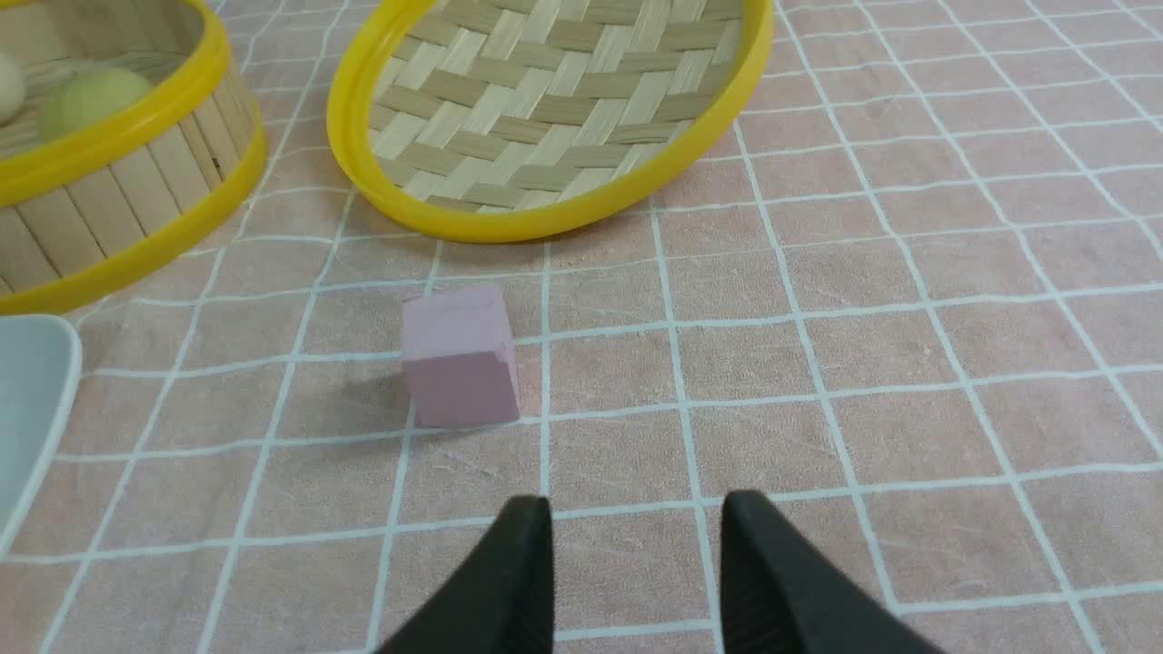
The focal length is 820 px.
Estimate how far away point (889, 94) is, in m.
0.43
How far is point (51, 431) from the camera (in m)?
0.27
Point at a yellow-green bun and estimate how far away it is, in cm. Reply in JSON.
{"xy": [103, 89], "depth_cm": 40.7}
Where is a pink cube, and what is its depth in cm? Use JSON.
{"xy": [458, 332], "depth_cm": 26.9}
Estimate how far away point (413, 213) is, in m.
0.36
